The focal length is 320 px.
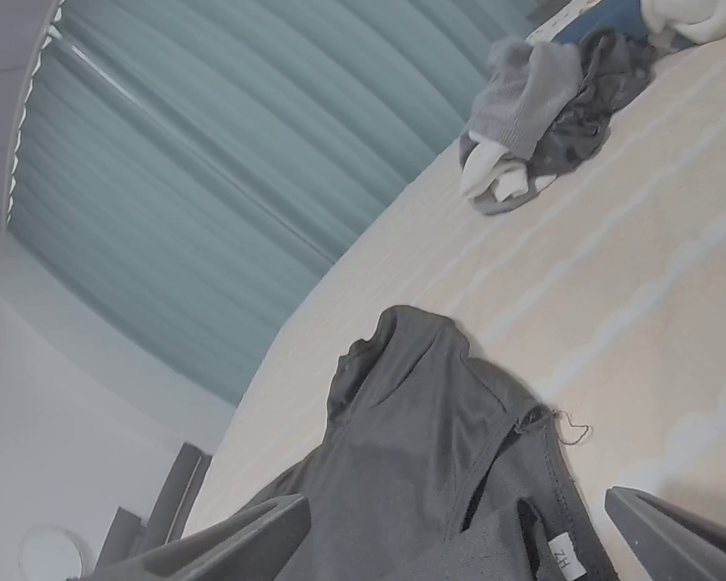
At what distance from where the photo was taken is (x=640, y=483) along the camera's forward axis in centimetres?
8.0

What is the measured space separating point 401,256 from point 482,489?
0.480 metres

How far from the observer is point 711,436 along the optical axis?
2.58 inches

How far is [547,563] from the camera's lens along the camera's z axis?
0.083m

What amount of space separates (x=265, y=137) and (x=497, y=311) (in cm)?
170.4

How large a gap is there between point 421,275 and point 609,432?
0.339 metres

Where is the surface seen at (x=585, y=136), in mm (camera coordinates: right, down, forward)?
(210, -163, 262)

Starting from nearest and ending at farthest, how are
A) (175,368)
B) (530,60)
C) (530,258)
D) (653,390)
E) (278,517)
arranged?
(278,517), (653,390), (530,258), (530,60), (175,368)

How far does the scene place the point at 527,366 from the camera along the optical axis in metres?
0.177

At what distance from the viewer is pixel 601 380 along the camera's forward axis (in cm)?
12.7

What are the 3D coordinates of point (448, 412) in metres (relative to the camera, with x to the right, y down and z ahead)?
(0.056, 0.083, 0.205)

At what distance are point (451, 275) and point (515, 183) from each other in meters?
0.123

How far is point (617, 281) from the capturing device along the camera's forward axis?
153 mm

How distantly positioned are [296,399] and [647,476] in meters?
0.564

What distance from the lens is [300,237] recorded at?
6.124ft

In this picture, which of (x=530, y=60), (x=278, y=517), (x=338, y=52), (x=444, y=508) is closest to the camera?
(x=278, y=517)

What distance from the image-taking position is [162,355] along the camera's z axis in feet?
8.157

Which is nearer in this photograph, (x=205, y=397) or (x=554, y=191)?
(x=554, y=191)

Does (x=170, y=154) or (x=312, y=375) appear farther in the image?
(x=170, y=154)

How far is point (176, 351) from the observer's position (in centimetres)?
246.0

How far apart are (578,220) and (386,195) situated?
150.2cm

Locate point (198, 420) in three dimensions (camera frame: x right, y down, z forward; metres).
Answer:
(-1.370, 0.982, 2.452)

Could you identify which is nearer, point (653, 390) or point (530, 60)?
point (653, 390)
